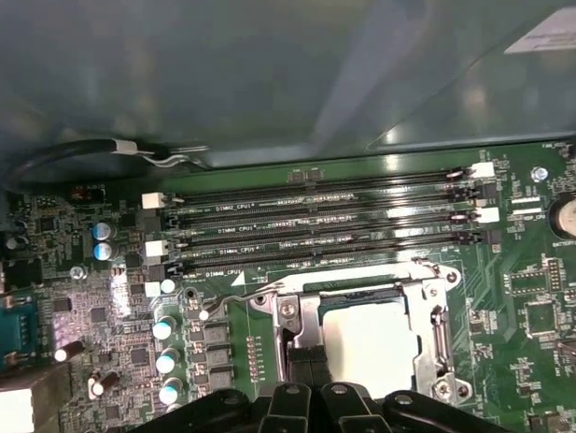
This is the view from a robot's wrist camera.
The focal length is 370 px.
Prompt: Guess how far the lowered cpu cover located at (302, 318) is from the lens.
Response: 169 millimetres

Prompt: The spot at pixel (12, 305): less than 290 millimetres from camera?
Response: Yes

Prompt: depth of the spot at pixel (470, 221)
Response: 174 millimetres

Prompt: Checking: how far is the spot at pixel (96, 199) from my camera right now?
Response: 171 millimetres

